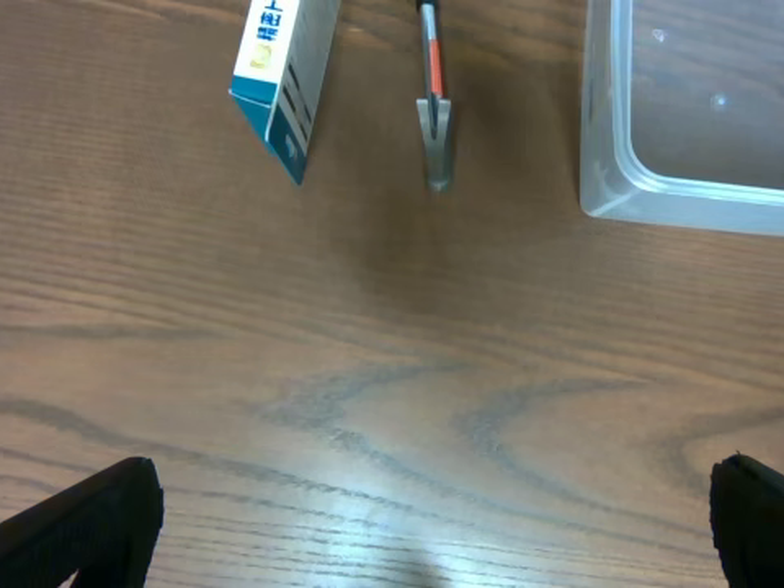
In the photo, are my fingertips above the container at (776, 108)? no
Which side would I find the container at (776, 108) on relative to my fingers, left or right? right
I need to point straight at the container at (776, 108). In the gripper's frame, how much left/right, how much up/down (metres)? 0.203 right and 0.032 up
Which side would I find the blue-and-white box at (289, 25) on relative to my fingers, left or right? left
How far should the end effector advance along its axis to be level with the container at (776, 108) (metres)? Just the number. 0.275
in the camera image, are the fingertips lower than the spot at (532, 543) no
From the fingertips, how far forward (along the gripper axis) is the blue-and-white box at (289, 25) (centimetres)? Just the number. 19.6
